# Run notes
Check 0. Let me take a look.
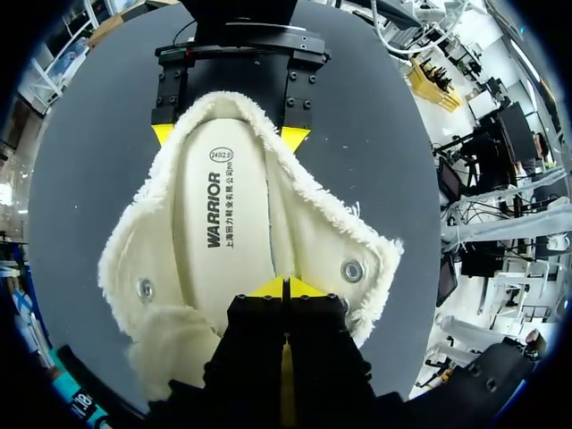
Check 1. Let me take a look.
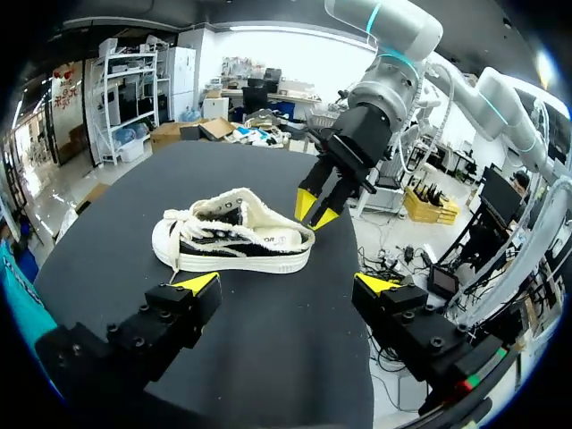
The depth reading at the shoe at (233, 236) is 0.218 metres.
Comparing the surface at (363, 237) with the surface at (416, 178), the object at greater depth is the surface at (416, 178).
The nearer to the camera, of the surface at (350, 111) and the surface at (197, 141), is the surface at (350, 111).
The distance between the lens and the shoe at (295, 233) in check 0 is 0.107 metres.
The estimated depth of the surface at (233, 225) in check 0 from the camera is 0.119 metres.
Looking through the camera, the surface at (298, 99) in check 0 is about 0.117 metres away.
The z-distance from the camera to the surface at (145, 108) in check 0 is 0.137 metres.
